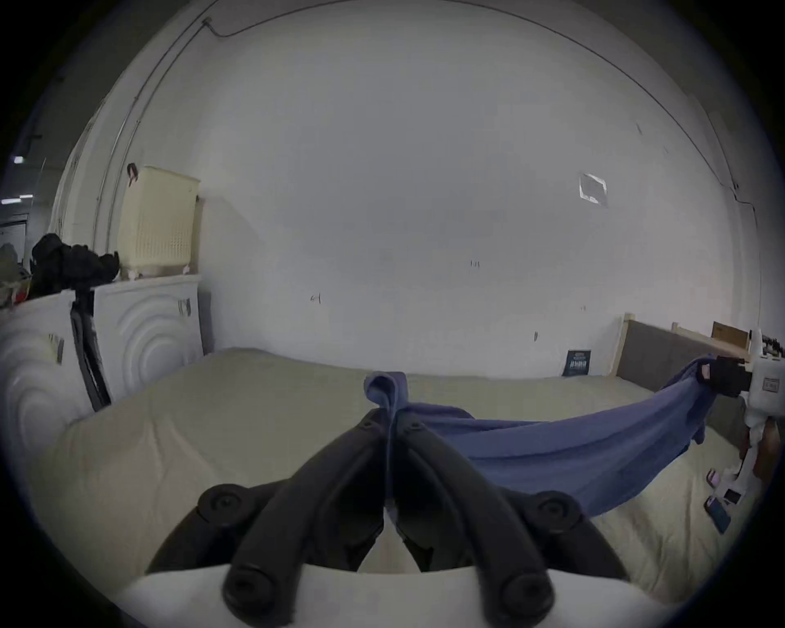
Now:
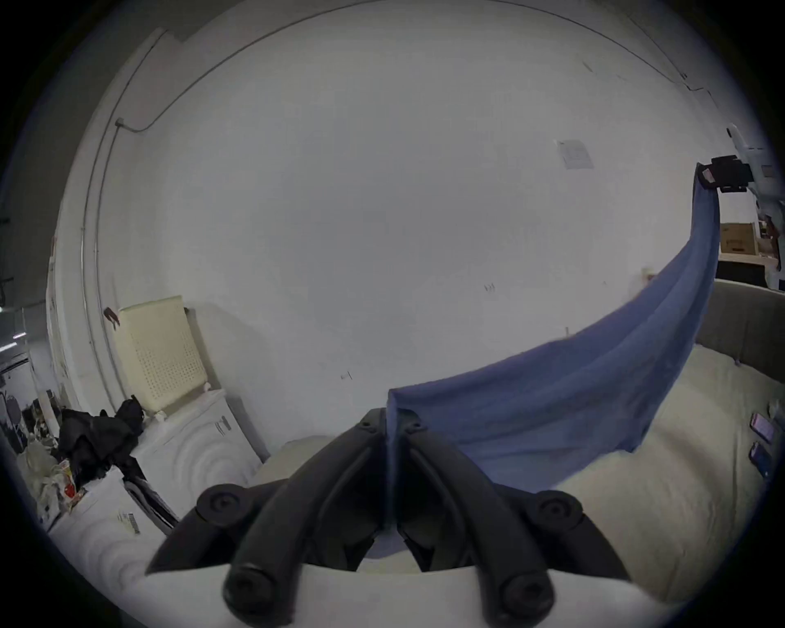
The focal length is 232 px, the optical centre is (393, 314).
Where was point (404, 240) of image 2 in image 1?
[414, 196]
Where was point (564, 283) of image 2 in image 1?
[545, 291]
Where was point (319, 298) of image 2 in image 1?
[321, 219]
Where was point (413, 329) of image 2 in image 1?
[393, 275]
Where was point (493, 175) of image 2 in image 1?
[511, 175]
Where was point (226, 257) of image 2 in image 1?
[255, 161]
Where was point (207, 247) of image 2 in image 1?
[242, 148]
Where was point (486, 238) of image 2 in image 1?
[486, 222]
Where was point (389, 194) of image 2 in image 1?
[416, 156]
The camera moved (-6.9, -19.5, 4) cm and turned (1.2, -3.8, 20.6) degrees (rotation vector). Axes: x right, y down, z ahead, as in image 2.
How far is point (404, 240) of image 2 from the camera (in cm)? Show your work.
In image 1: (414, 196)
Lens distortion: too large to triangulate
Depth ≈ 81.6 cm
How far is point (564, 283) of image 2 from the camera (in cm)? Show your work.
In image 1: (545, 291)
Lens distortion: too large to triangulate
Depth ≈ 80.4 cm
